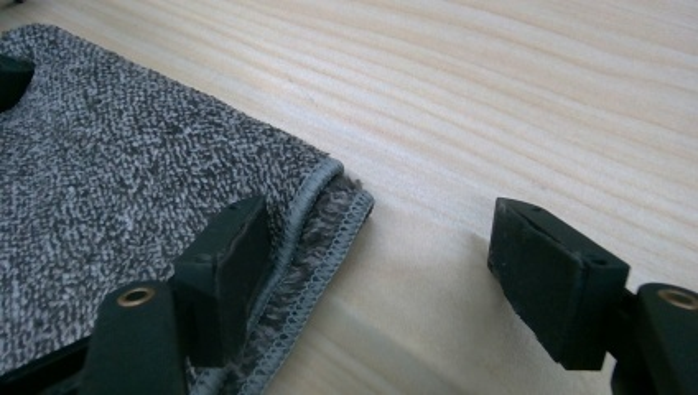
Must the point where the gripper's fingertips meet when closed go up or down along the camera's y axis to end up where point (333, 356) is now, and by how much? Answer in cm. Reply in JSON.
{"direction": "down", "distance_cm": 3.6}

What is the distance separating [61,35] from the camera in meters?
0.131

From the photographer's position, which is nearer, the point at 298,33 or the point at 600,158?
the point at 600,158

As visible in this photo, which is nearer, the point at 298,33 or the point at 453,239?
the point at 453,239

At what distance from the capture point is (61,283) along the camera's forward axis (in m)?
0.092

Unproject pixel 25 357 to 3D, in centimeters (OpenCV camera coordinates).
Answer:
(-7.8, 3.8, 8.6)

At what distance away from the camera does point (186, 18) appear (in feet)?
0.527

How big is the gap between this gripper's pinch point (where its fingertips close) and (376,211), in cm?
0.6

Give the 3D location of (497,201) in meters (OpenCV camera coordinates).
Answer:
(0.038, 0.001, 0.090)

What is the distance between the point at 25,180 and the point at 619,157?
18.6 centimetres

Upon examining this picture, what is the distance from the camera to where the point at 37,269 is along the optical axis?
0.094 meters

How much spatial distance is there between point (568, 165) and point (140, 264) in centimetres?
13.3

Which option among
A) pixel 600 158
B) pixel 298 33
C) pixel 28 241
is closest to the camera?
pixel 28 241

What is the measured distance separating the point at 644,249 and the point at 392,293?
7.7 cm

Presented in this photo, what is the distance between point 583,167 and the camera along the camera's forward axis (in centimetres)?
11.8

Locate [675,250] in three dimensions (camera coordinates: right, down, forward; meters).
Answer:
(0.097, 0.016, 0.105)

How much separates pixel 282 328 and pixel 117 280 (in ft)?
0.146

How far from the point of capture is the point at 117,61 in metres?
0.114

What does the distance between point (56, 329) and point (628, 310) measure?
12.4 cm

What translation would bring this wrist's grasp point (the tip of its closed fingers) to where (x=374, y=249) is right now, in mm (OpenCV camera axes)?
(-1, 8, -1)

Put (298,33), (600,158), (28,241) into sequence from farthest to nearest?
1. (298,33)
2. (600,158)
3. (28,241)

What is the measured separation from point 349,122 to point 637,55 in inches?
4.47

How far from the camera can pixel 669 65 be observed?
0.133 m

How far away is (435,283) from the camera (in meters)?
0.106

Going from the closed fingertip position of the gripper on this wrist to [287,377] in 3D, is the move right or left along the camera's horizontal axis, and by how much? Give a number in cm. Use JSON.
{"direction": "left", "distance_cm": 2.6}

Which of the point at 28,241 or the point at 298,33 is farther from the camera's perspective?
the point at 298,33

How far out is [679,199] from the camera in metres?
0.111
